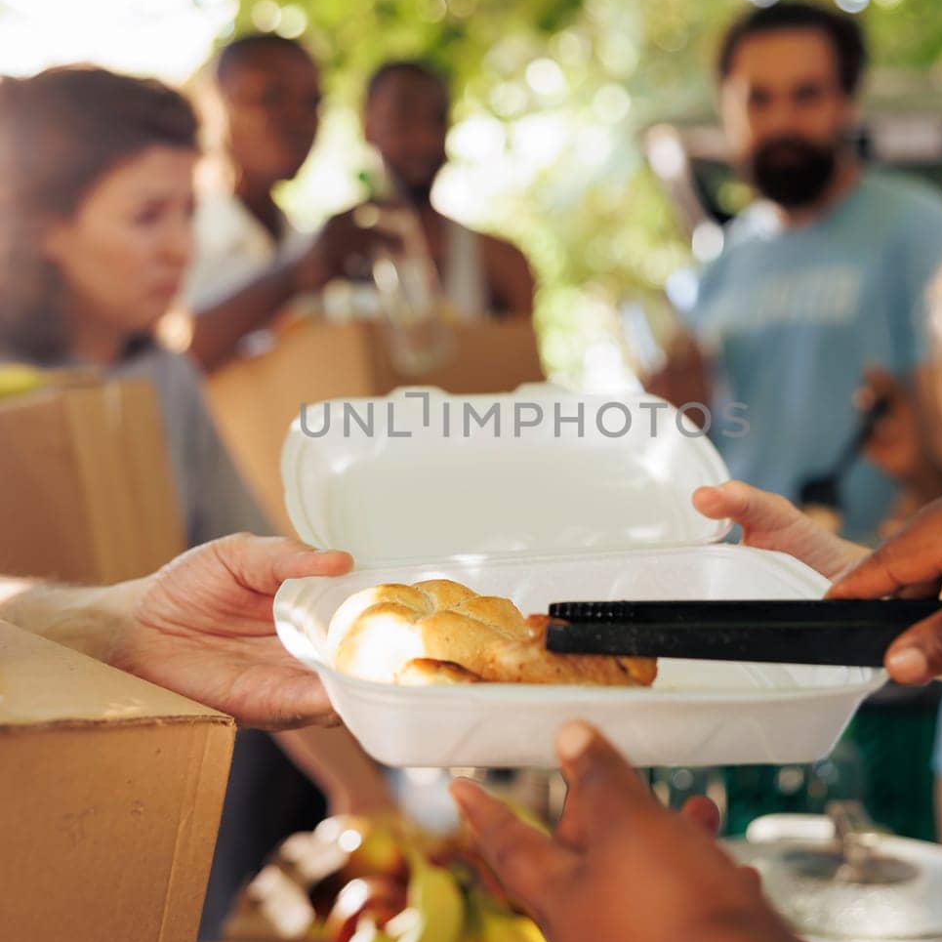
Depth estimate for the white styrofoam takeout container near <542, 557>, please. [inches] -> 33.6 inches
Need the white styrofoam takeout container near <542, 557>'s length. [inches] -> 10.5 inches
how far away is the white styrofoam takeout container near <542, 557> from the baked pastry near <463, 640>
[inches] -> 4.7 inches
